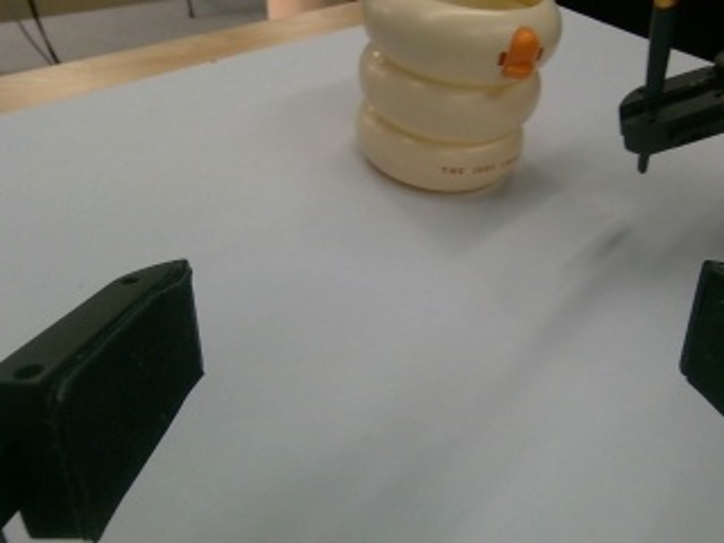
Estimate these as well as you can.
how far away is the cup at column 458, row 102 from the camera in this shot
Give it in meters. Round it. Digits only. 0.24
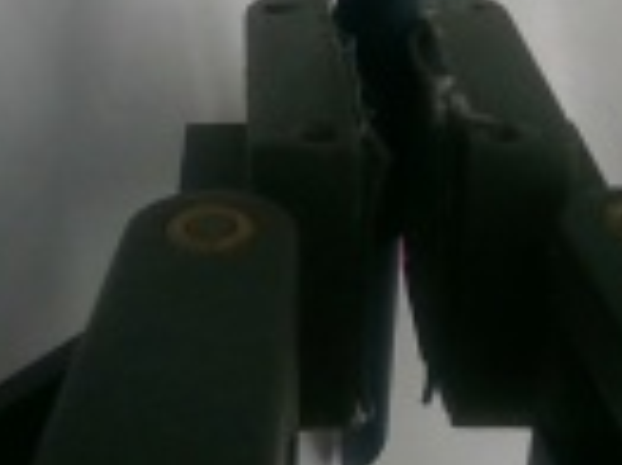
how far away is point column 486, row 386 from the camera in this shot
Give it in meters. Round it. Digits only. 0.07
